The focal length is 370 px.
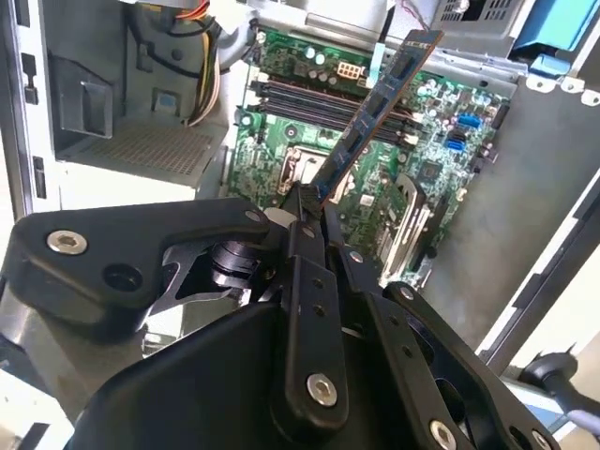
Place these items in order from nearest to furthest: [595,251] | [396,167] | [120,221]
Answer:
[120,221]
[595,251]
[396,167]

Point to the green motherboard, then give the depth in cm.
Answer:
(441,179), 38.5 cm

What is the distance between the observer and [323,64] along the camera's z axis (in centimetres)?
32.7

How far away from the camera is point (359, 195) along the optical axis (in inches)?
15.44

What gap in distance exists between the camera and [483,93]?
343mm

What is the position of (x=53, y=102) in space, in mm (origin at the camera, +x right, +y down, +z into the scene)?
(-132, -66, 198)

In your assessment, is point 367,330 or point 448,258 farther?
point 448,258

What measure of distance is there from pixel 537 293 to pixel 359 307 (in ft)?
0.739

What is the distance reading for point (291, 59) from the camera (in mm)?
325

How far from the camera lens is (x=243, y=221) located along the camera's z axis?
10.7 centimetres

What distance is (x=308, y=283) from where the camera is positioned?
89 mm

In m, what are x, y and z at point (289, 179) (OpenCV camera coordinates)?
(-0.010, -0.045, 0.373)

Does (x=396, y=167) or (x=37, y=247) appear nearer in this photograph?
(x=37, y=247)

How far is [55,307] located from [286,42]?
0.311 meters

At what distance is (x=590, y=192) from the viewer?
227 millimetres

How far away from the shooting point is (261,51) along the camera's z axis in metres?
0.322

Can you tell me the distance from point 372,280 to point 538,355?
560 mm

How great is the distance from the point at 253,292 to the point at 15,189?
18.4 centimetres
